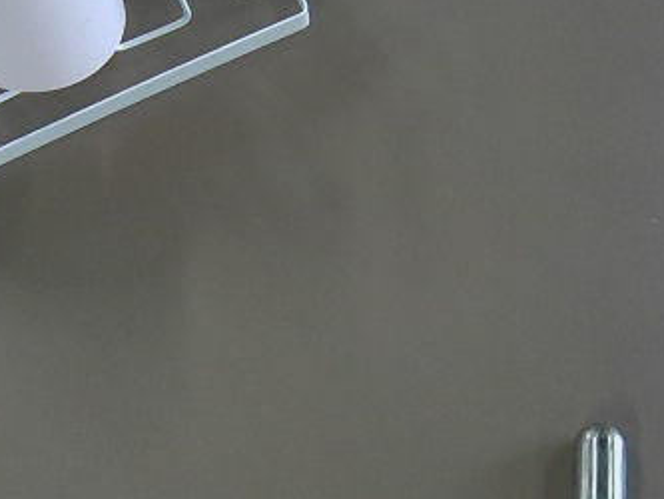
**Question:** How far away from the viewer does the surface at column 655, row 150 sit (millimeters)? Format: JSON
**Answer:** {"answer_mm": 469}

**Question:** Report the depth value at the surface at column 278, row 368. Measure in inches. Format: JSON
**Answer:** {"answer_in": 17.8}

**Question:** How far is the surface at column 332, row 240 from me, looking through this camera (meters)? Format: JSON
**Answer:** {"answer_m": 0.466}

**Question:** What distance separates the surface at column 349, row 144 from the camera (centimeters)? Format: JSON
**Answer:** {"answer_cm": 47.8}

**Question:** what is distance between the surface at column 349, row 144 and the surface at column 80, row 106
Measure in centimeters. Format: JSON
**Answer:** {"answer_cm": 14.0}

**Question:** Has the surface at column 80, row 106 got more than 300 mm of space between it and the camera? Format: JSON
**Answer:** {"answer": true}

